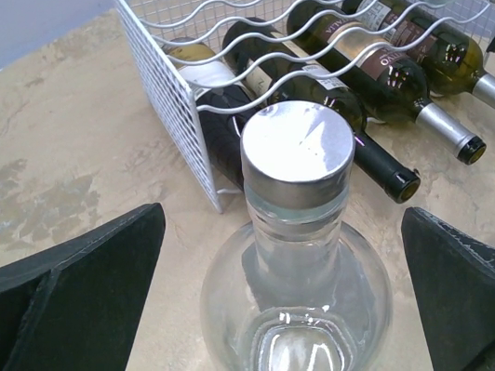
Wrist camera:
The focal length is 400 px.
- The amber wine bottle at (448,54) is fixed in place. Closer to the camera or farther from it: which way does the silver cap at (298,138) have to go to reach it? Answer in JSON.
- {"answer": "farther"}
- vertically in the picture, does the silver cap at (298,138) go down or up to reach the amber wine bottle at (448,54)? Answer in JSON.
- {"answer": "up"}
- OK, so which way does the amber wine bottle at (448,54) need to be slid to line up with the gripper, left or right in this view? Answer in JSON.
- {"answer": "left"}
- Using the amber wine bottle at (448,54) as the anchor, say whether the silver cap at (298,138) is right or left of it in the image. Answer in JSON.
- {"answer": "left"}
